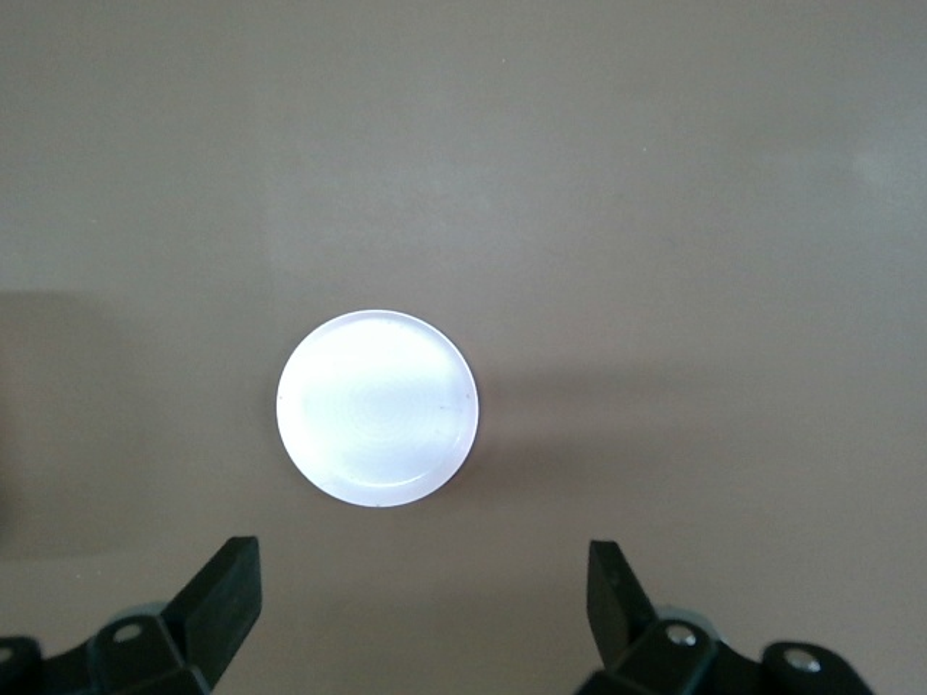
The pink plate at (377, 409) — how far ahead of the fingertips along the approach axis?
About 36.5 cm

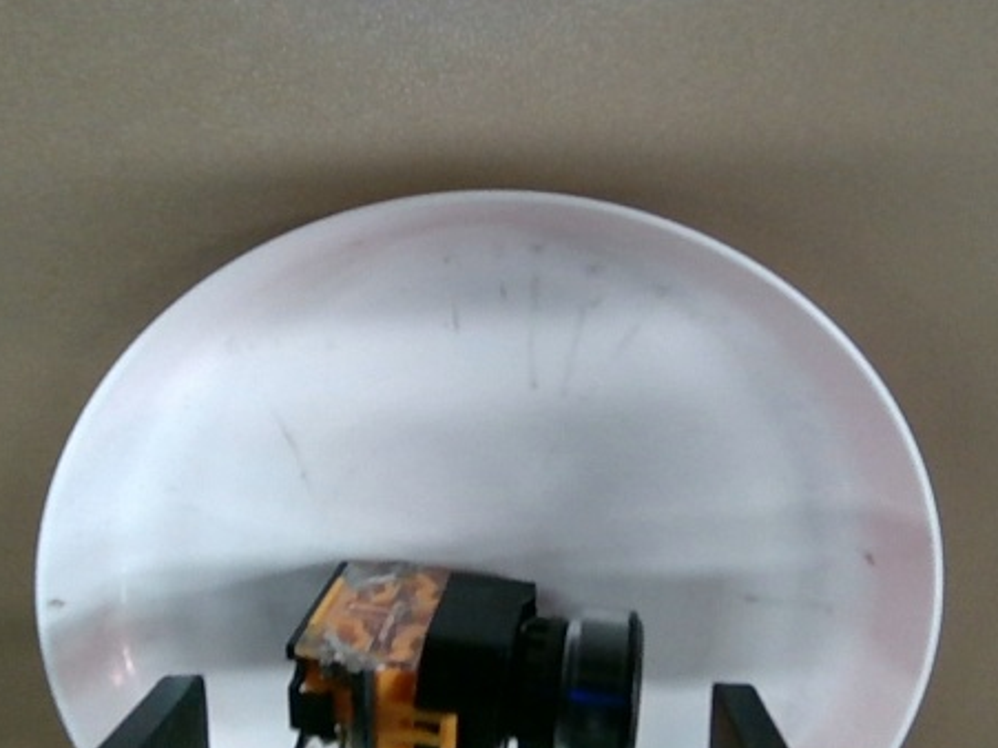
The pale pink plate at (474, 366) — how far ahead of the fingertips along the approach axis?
About 1.9 cm

